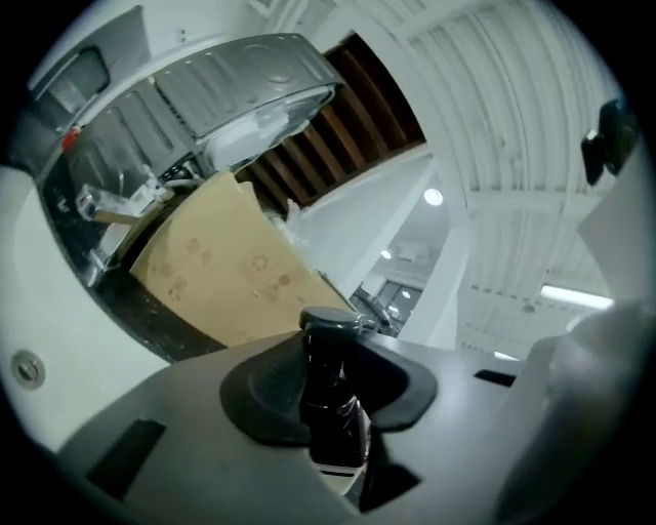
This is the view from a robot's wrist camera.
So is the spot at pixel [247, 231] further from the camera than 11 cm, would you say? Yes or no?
yes
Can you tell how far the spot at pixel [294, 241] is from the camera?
Approximately 43.5 cm.
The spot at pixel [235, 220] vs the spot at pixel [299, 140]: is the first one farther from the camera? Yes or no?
no
